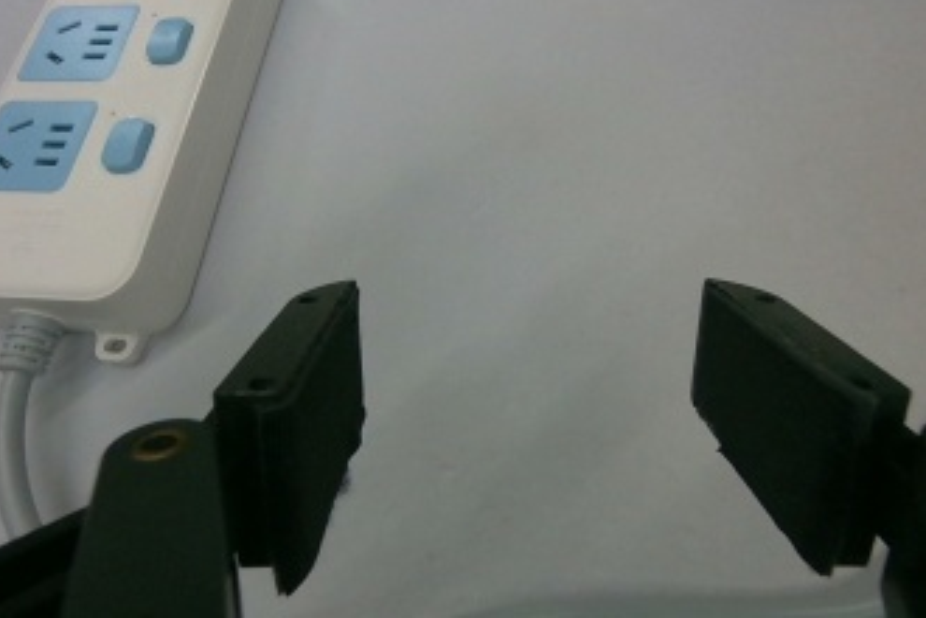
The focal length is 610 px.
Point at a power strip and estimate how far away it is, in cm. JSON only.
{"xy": [96, 113], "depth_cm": 18.9}
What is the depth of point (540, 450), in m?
0.163
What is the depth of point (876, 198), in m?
0.188
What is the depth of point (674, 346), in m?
0.172
